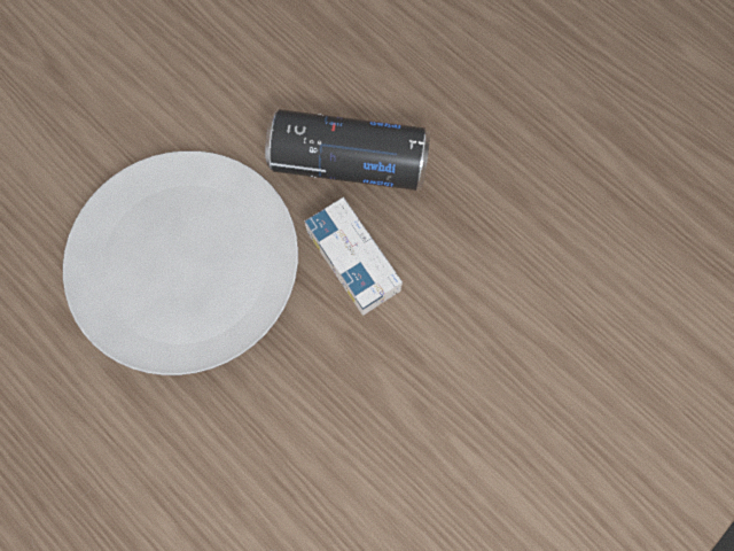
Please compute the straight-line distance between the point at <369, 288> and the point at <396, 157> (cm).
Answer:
10.9cm
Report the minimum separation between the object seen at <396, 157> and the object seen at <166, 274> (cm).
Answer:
0.9cm
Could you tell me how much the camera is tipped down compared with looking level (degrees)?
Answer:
74°
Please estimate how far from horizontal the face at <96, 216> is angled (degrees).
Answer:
26°
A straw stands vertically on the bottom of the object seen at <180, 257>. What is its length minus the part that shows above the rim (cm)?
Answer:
1.3cm
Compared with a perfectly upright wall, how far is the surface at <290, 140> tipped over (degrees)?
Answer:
67°
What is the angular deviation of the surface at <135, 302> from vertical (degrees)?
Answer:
90°
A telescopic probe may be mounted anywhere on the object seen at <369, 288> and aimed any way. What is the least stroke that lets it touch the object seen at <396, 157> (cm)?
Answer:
1.9cm
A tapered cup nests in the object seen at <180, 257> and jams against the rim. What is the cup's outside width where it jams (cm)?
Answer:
19.1cm
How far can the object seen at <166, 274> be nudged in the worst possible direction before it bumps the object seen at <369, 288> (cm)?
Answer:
1.0cm
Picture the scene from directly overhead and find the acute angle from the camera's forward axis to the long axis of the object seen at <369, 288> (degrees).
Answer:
34°
